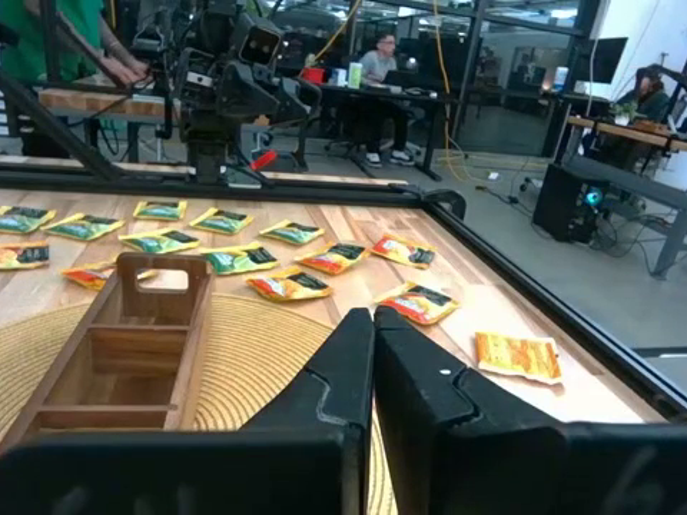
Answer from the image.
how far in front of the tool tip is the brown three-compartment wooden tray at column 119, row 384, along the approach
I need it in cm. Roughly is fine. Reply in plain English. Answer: The forward distance from the fingertips along the approach axis to the brown three-compartment wooden tray at column 119, row 384 is 17 centimetres.
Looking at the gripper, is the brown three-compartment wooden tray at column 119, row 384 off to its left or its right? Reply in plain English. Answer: Relative to the end effector, the brown three-compartment wooden tray at column 119, row 384 falls on the left.
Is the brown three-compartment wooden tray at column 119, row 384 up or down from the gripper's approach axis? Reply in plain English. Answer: In gripper coordinates, the vertical direction toward the brown three-compartment wooden tray at column 119, row 384 is down.
